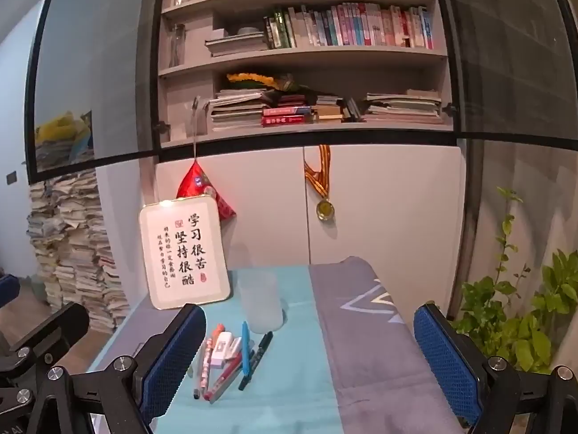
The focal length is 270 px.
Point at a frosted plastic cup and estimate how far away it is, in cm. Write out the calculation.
Location: (257, 287)
Opposite edges: (242, 305), (279, 296)
Span in the image = √((279 - 242)² + (305 - 296)²) = 38 px
True span ≈ 6.7 cm
Distance = focal length × true span / span in the image = 270 × 6.7 / 38 = 47.6 cm
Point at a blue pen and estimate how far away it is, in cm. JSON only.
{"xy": [245, 327], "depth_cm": 46.5}
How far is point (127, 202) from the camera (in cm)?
79.1
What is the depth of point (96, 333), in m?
1.084
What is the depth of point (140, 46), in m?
0.634
